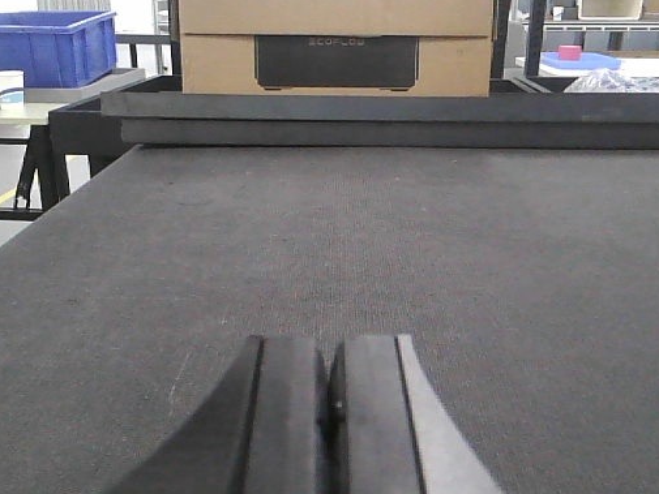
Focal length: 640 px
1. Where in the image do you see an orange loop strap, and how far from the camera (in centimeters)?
I can't see the orange loop strap here.
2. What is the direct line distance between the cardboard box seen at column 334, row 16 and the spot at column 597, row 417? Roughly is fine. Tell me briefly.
Somewhere around 73 cm.
